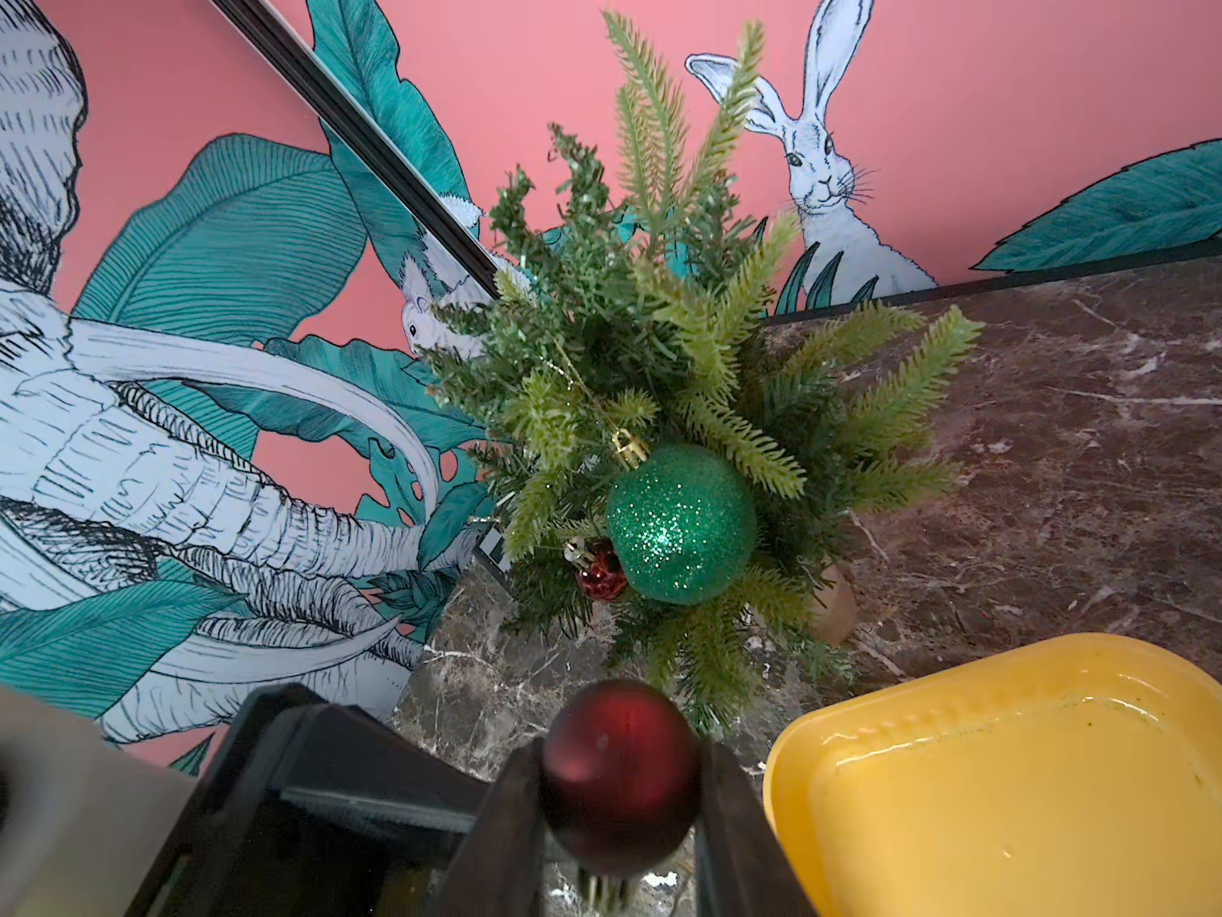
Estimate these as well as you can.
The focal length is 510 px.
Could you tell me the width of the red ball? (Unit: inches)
1.0

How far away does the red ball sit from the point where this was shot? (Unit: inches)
3.1

